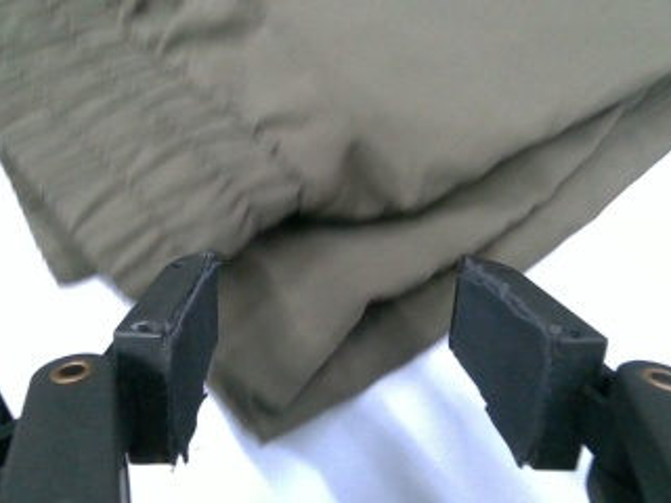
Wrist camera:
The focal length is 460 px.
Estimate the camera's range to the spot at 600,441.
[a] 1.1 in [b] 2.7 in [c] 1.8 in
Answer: b
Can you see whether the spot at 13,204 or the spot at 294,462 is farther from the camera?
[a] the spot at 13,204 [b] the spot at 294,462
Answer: a
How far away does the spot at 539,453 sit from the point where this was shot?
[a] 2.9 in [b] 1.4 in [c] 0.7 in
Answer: a
